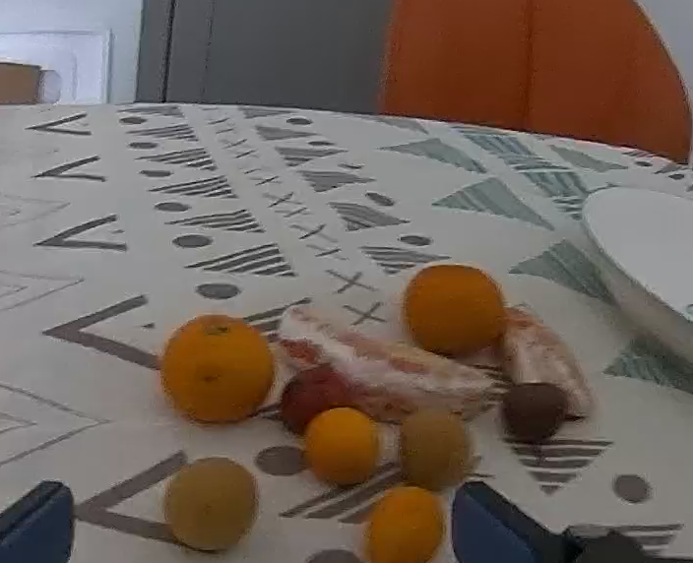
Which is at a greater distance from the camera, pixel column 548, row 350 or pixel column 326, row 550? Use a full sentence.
Between pixel column 326, row 550 and pixel column 548, row 350, the one that lies farther from the camera is pixel column 548, row 350.
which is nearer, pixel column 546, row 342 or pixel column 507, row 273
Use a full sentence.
For pixel column 546, row 342 versus pixel column 507, row 273, closer to the camera is pixel column 546, row 342.
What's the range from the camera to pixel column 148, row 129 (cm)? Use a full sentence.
Measured from the camera, pixel column 148, row 129 is 47.5 cm away.
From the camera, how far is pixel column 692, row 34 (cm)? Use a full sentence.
The z-distance from the camera to pixel column 692, row 34 is 118.4 cm.
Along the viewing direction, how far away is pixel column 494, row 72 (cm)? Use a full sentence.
Pixel column 494, row 72 sits 86.2 cm from the camera.
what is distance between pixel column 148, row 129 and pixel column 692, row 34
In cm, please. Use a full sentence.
A straight line from pixel column 148, row 129 to pixel column 692, row 34 would be 110.6 cm long.
